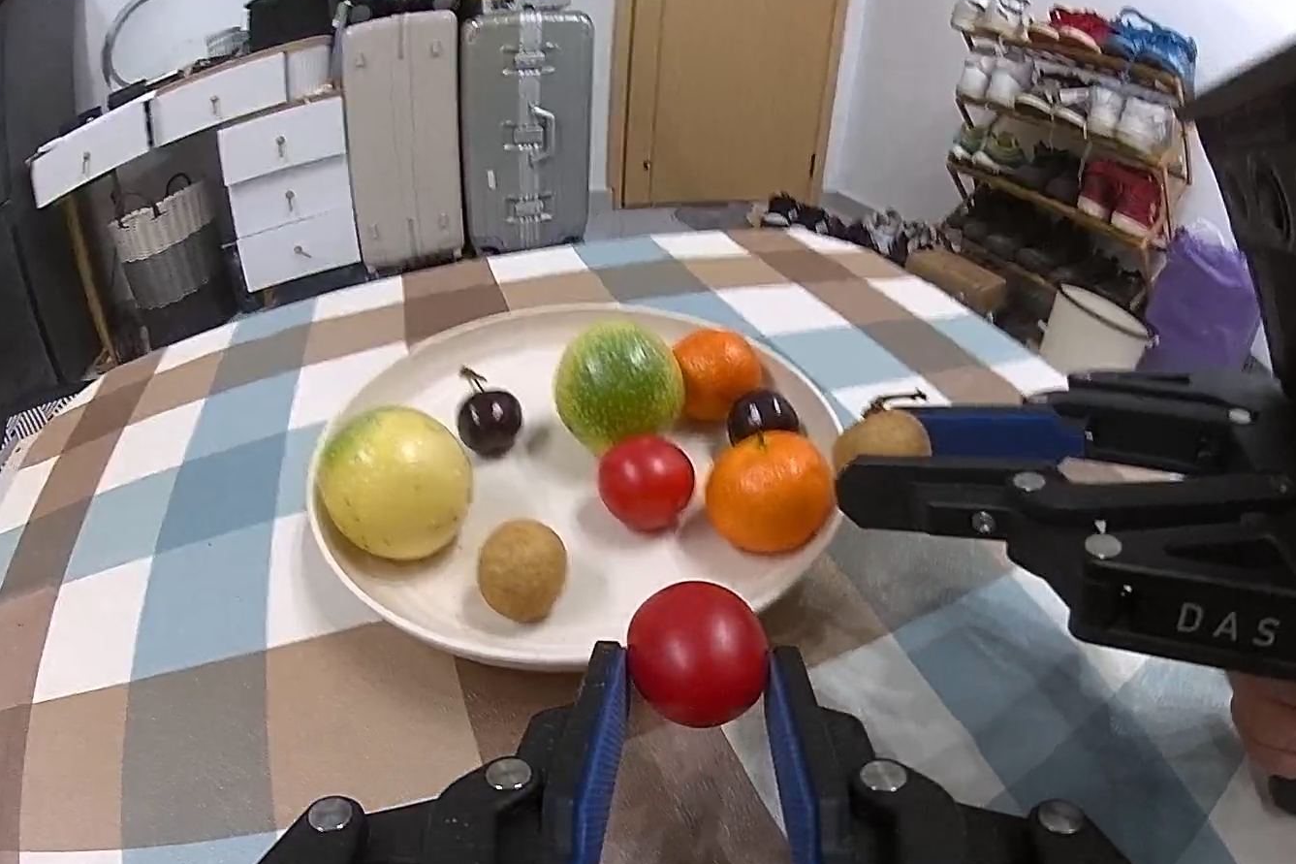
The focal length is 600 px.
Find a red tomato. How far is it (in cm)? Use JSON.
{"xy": [697, 653], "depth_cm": 10.9}
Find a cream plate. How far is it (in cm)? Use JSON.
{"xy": [392, 578], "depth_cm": 17.2}
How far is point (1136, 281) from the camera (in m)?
1.109
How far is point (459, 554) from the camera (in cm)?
18.8
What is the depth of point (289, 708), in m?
0.141
